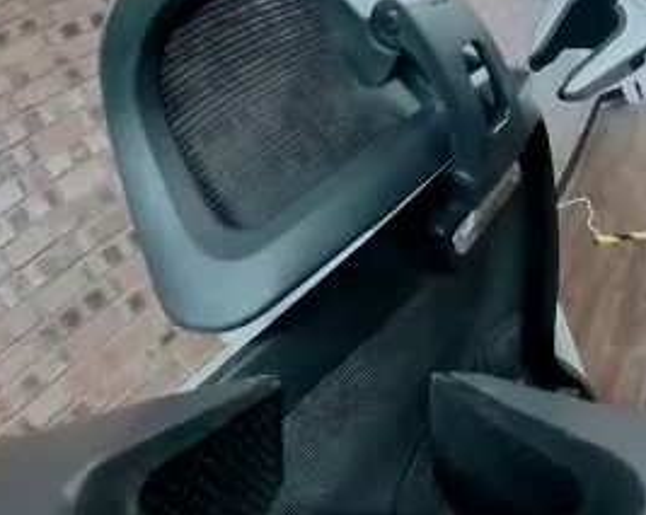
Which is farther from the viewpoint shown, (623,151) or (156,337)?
(623,151)

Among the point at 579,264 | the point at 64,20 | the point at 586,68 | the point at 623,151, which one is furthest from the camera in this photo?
the point at 623,151

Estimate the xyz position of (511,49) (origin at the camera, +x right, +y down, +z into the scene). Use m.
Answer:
(1.132, -1.239, 1.797)

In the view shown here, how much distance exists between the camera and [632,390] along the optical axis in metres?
0.893

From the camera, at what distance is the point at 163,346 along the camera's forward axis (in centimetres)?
87.3

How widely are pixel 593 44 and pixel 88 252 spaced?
982 millimetres

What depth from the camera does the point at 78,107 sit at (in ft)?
2.487

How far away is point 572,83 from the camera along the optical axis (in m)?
0.240

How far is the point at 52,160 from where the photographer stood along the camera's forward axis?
0.736 metres

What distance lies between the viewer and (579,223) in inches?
65.43

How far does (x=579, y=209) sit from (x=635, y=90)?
161.5 centimetres

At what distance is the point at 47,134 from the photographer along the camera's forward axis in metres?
0.725

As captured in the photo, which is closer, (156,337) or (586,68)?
(586,68)

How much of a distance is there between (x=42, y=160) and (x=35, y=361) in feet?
1.486

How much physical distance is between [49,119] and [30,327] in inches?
18.77

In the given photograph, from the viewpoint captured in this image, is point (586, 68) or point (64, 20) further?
point (64, 20)

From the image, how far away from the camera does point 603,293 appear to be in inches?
48.94

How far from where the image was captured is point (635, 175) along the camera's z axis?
5.342 ft

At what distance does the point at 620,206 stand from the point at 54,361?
7.694 ft

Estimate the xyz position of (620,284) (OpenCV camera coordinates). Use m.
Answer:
(1.192, 0.145, 1.214)

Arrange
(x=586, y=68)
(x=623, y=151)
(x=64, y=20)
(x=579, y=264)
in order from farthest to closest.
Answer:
(x=623, y=151) → (x=579, y=264) → (x=64, y=20) → (x=586, y=68)

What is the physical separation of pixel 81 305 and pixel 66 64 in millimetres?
585

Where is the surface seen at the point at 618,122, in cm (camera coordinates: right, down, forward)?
(230.2, -100.2, 219.0)
